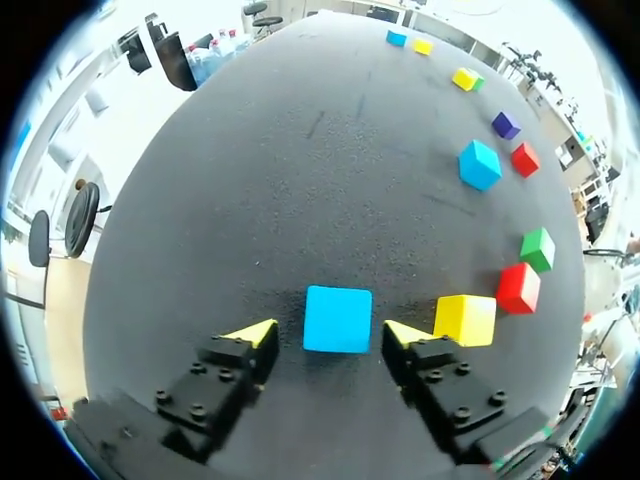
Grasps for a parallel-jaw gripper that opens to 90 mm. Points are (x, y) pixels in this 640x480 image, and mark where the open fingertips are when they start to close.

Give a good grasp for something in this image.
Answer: [[451, 150], [495, 189]]

